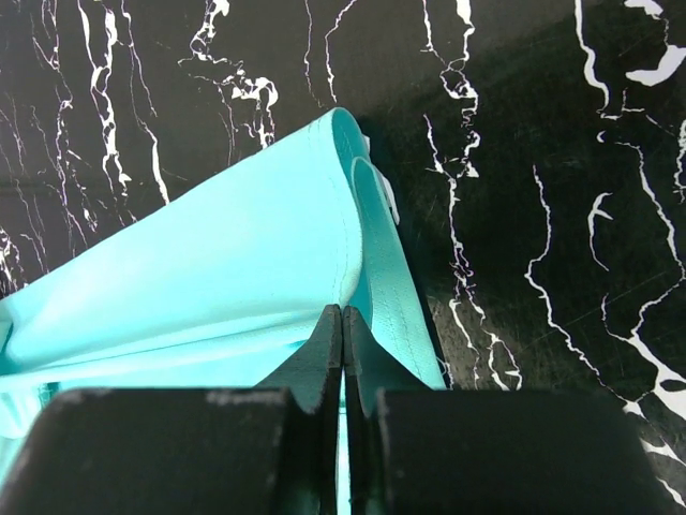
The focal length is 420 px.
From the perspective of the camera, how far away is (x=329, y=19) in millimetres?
190

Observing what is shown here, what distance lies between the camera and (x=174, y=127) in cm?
25.0

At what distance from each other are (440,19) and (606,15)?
0.191 feet

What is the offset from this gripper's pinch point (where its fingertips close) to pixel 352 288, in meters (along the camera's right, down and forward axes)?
(0.004, -0.010, 0.011)

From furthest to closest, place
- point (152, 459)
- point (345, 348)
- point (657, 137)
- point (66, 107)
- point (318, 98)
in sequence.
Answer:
1. point (66, 107)
2. point (318, 98)
3. point (657, 137)
4. point (345, 348)
5. point (152, 459)

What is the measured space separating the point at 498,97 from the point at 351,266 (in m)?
0.086

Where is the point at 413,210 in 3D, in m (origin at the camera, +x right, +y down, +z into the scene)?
(0.029, -0.022, 0.183)

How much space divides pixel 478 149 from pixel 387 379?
0.115 metres

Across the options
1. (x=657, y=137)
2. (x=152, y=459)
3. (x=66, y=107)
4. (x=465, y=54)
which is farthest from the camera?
(x=66, y=107)

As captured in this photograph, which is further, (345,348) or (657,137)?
(657,137)

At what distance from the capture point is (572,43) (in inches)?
5.68

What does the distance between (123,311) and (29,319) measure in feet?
0.466

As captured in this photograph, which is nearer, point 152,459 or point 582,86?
point 152,459

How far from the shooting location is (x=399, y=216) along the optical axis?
186 millimetres

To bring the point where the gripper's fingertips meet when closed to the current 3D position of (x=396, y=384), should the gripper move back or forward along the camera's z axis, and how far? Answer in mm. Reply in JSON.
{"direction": "back", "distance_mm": 68}

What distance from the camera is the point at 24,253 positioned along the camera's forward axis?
14.63 inches

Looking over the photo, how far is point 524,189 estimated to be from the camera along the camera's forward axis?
15.9 centimetres

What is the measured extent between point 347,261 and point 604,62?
0.112 meters

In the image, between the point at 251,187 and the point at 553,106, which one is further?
the point at 251,187

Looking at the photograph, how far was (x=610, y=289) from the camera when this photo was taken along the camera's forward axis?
14.9cm

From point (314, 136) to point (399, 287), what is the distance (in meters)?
0.074

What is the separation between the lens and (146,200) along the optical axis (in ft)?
0.900

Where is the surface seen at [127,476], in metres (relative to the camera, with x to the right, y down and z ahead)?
(-0.016, 0.016, 0.030)

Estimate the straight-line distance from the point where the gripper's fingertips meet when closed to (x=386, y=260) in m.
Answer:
0.044

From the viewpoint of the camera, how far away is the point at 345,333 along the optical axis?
0.387ft

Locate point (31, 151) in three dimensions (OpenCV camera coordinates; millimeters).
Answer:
(-258, -90, 339)

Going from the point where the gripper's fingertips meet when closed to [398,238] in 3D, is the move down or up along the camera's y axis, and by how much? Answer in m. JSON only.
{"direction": "up", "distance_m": 0.030}
